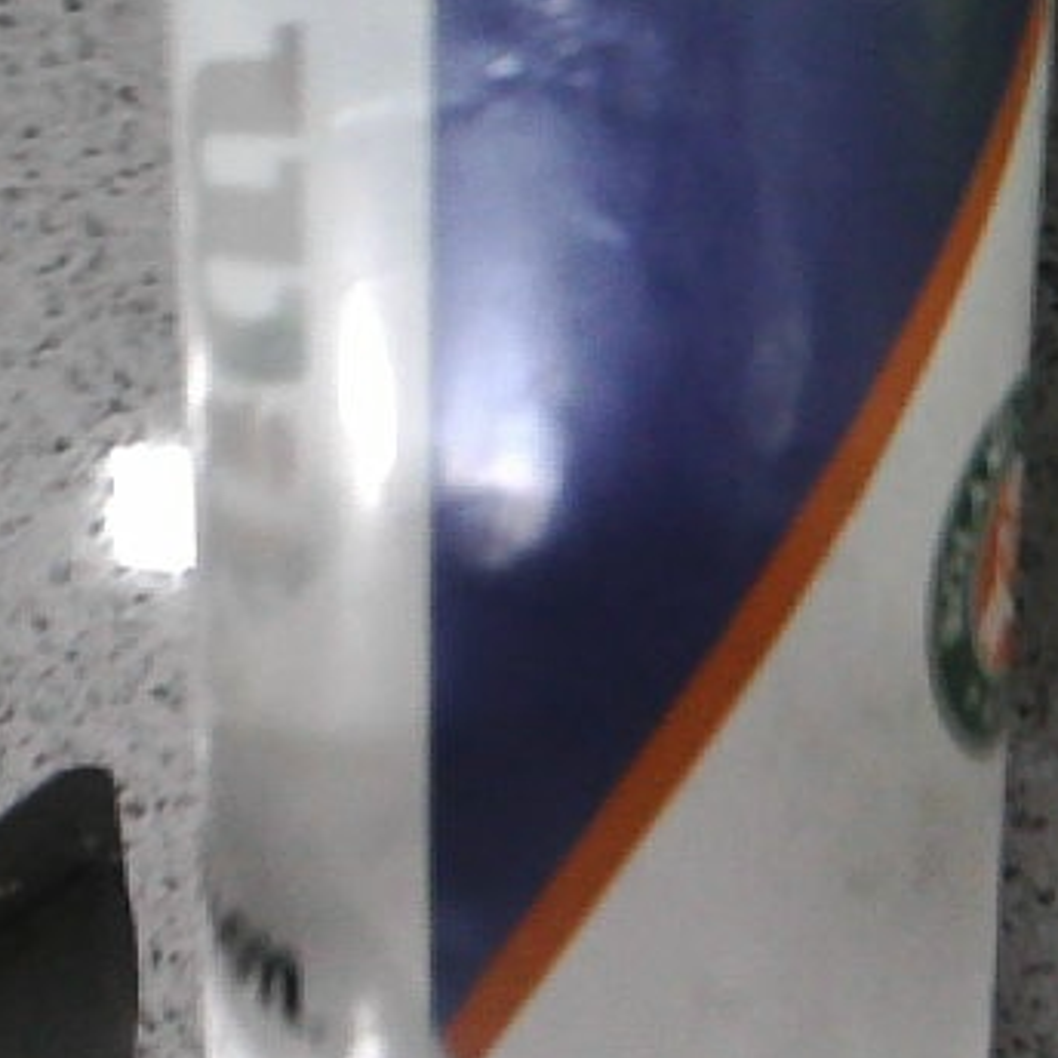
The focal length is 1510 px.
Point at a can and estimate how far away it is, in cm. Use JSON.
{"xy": [610, 75], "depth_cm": 8.0}
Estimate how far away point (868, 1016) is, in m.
0.095
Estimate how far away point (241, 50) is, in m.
0.085
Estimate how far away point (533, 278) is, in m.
0.082
